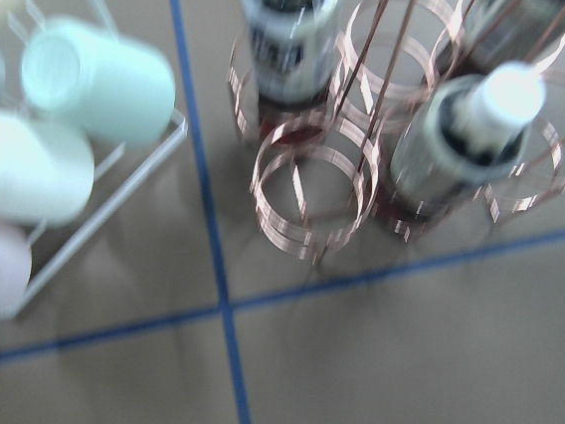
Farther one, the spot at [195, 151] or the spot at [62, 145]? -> The spot at [195, 151] sits farther back.
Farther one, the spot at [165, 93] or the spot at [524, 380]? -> The spot at [524, 380] sits farther back.
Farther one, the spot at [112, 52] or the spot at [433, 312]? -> The spot at [433, 312] sits farther back.
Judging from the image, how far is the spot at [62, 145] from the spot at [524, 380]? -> It comes to 41.8 cm.
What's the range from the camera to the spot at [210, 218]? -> 43.0 cm, roughly.
